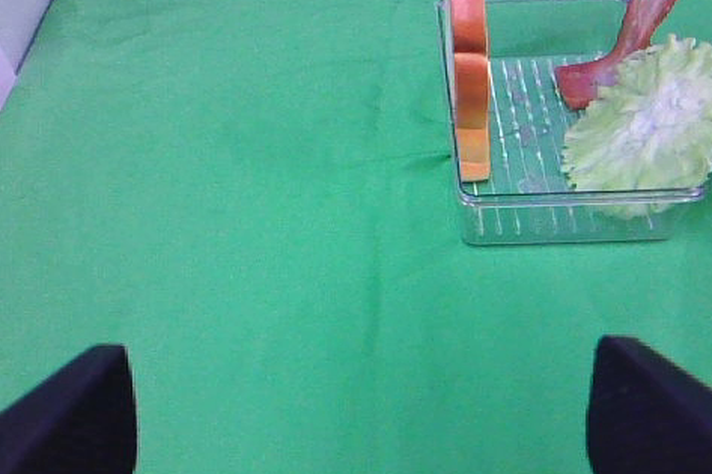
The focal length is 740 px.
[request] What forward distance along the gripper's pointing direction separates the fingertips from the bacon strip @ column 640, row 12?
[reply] Around 38.7 cm
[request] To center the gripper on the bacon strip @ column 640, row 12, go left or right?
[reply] Right
